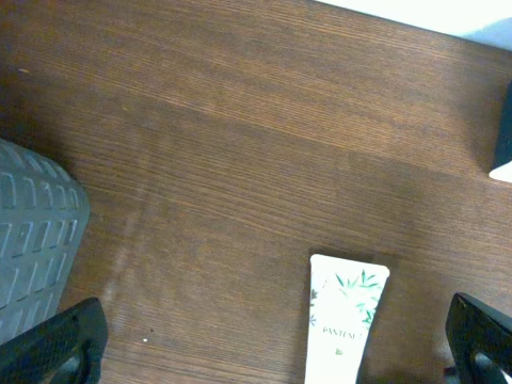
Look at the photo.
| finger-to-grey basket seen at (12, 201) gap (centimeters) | 20.8 |
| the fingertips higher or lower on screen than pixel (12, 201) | lower |
